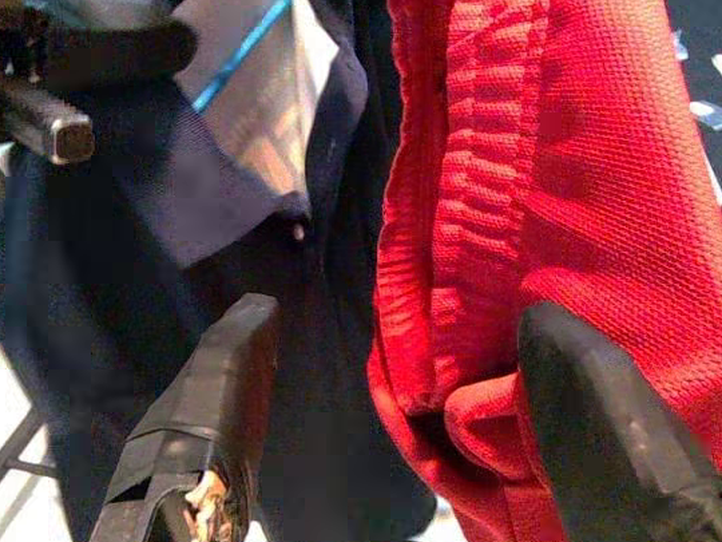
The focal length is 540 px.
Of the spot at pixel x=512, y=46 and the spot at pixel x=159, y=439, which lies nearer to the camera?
spot at pixel x=159, y=439
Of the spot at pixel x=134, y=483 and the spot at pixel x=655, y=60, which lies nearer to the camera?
spot at pixel x=134, y=483
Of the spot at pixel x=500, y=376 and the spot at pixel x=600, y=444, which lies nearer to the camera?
spot at pixel x=600, y=444
